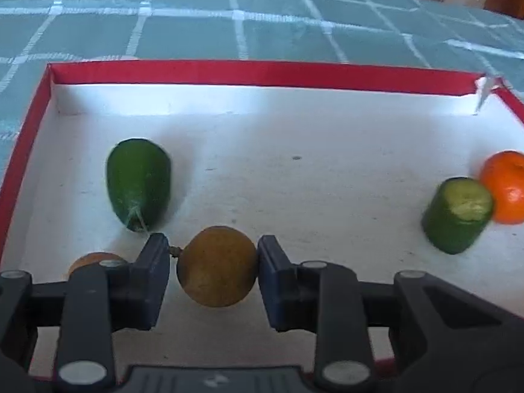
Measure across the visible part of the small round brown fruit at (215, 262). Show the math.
True span ~ 2.7 cm
Endpoints: (200, 231), (236, 303)
Apparent span = sqrt((236 - 200)**2 + (303 - 231)**2) = 80 px
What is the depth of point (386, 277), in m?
0.183
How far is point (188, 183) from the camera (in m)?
0.220
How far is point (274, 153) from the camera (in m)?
0.245
